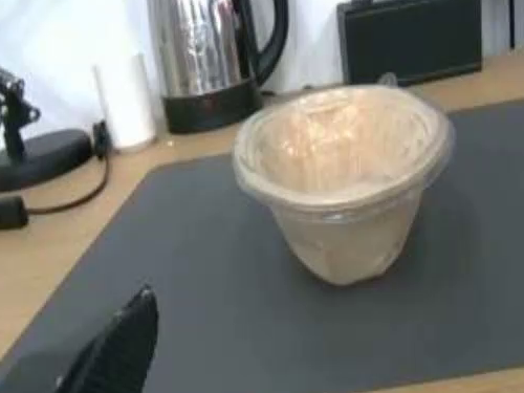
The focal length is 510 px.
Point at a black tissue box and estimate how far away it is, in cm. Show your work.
Position in the image: (422, 36)
Opposite edges: (341, 51), (480, 24)
Size in the image = sqrt((480 - 341)^2 + (51 - 24)^2) = 142 px
Physical size ≈ 20.0 cm
Depth = focal length * physical size / size in the image = 510 * 20.0 / 142 = 71.8 cm
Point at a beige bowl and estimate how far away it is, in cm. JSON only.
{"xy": [342, 161], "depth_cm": 40.9}
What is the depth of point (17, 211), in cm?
50.1
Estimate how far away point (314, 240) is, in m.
0.291
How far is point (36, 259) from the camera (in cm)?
43.8
